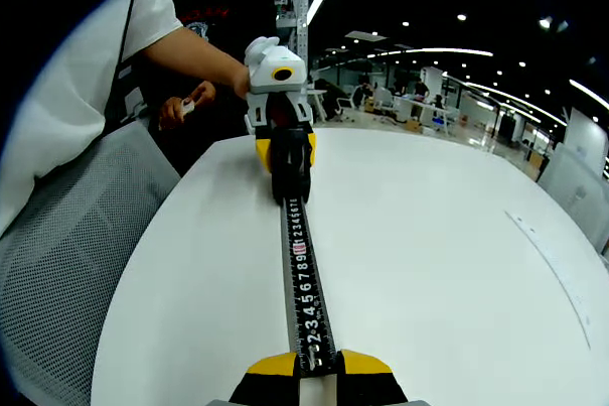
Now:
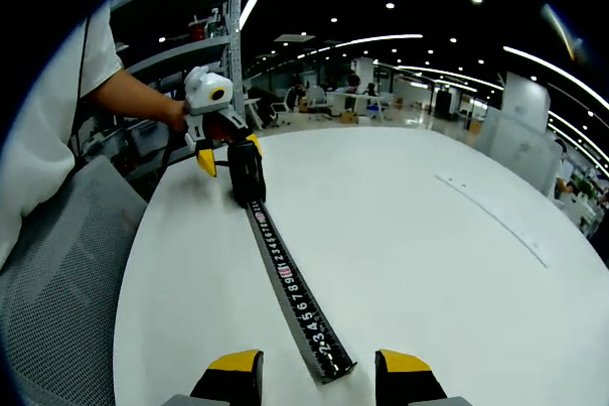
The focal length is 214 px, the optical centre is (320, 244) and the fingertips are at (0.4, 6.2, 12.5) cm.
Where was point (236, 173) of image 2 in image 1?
[275, 162]
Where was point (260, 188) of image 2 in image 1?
[304, 184]
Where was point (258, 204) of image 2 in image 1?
[297, 201]
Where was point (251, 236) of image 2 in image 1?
[278, 230]
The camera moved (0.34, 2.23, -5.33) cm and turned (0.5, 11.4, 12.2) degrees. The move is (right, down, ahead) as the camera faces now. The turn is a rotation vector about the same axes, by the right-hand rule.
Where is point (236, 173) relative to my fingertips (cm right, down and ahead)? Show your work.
Same point in image 1: (275, 162)
Lens distortion: too large to triangulate
Depth: about 27.9 cm
Right of the camera: about -12.1 cm
Down from the camera: about -10.2 cm
From the fingertips = (right, down, depth) - fingertips = (-12.1, -10.2, 27.9) - (0.4, 6.2, 12.5) = (-12.5, -16.4, 15.4) cm
Between the fingers? no
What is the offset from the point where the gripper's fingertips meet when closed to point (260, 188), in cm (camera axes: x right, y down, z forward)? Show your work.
Same point in image 1: (304, 184)
Lens distortion: too large to triangulate
Depth: about 28.7 cm
Right of the camera: about -8.5 cm
Down from the camera: about -7.9 cm
From the fingertips = (right, down, depth) - fingertips = (-8.5, -7.9, 28.7) - (0.4, 6.2, 12.5) = (-8.9, -14.1, 16.2) cm
Between the fingers? no
